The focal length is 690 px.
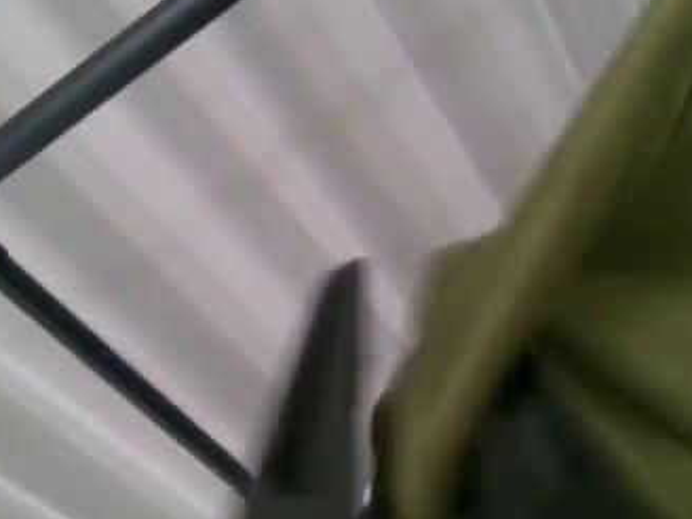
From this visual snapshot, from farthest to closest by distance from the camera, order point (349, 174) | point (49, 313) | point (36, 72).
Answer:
point (349, 174), point (36, 72), point (49, 313)

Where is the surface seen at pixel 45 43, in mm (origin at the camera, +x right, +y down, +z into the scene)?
(-391, -281, 904)

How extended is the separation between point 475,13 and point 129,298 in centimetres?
70.5

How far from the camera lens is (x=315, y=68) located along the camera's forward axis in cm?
103.1

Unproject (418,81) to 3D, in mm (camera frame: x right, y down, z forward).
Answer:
(113, -274, 1074)

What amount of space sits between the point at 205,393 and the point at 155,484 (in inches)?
10.05

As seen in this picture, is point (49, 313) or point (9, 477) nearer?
point (49, 313)

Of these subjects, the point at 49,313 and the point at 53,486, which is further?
the point at 53,486

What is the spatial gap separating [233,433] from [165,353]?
8.67 inches

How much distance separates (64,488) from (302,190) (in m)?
0.728

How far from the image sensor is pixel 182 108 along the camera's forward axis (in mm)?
1011

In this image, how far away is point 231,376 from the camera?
1.252 meters

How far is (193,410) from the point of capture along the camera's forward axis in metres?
1.235

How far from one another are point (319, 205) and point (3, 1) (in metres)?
0.525

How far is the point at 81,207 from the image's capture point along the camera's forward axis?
1044 mm

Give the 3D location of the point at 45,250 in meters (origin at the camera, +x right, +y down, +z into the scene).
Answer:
(-0.460, -0.014, 1.050)

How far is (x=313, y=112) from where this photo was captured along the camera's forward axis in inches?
41.80

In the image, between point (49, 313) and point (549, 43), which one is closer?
point (49, 313)

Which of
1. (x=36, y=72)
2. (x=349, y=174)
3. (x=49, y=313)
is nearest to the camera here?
(x=49, y=313)

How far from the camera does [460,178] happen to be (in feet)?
3.835

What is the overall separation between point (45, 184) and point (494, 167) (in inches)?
28.03

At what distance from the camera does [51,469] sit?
4.076ft

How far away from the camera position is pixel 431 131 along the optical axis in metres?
1.119
